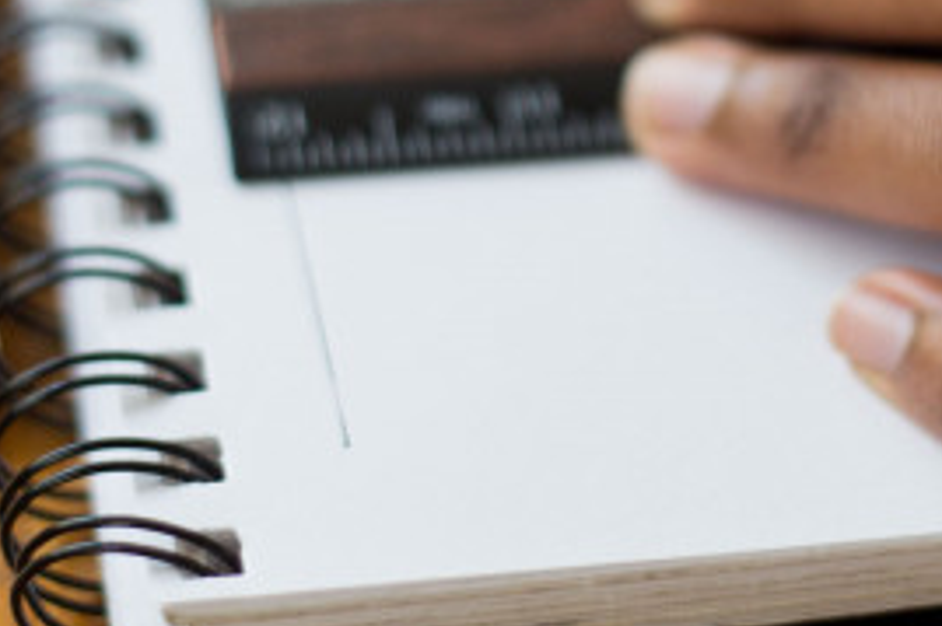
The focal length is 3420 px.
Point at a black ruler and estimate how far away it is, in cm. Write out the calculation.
Location: (421, 71)
Edges: (222, 85), (649, 36)
Size in pixels = sqrt((649 - 222)^2 + (85 - 36)^2) = 430 px
Physical size ≈ 4.9 cm
Depth = focal length * physical size / size in pixels = 3420 * 4.9 / 430 = 39.0 cm
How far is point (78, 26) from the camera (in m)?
0.390
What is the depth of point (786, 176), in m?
0.372
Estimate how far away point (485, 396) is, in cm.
35.2
